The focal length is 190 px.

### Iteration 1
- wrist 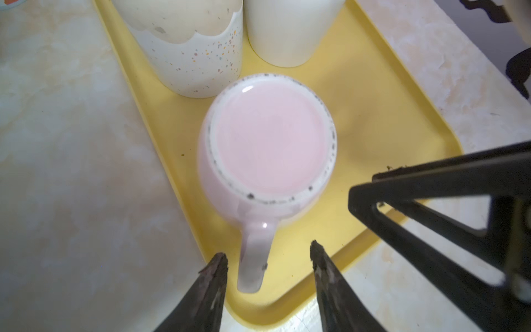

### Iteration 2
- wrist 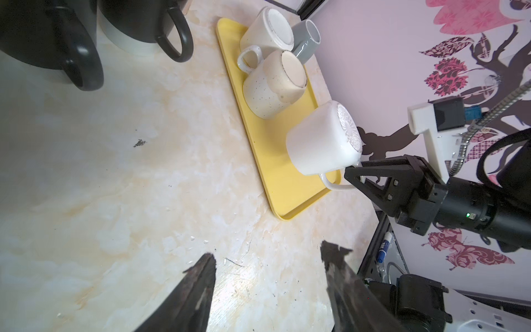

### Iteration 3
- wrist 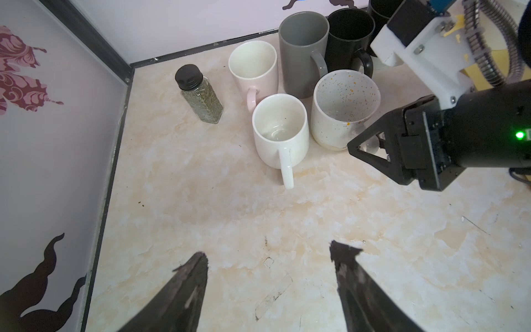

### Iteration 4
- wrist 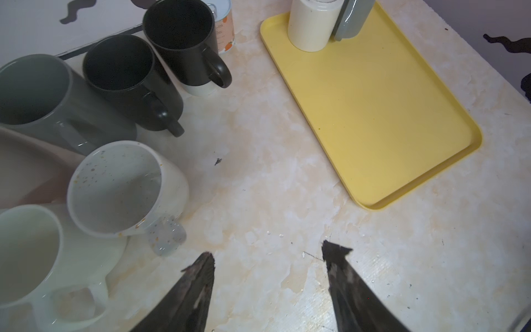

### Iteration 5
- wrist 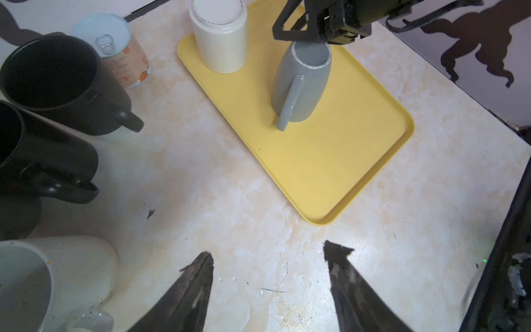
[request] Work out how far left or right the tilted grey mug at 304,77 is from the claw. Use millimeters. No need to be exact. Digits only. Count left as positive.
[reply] -49
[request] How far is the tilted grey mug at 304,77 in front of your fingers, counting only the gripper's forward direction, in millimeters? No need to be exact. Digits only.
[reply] 195
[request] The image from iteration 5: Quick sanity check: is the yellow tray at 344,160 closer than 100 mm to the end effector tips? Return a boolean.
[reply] False
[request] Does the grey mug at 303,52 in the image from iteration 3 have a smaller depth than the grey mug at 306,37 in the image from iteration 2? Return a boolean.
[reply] True
